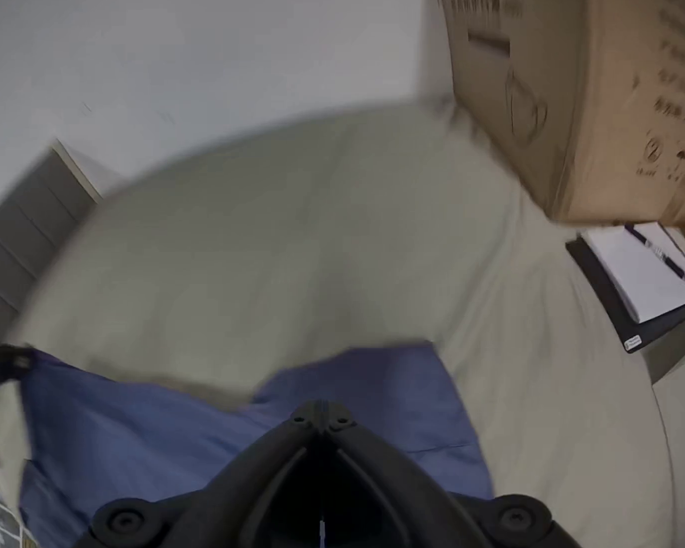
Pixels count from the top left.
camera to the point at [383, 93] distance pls 747 millimetres
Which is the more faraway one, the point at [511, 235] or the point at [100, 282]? the point at [100, 282]
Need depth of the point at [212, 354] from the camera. 304 millimetres
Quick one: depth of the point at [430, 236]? 358 millimetres
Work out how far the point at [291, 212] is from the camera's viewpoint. 450 millimetres
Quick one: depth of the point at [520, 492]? 161 millimetres
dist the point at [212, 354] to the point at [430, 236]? 309 millimetres
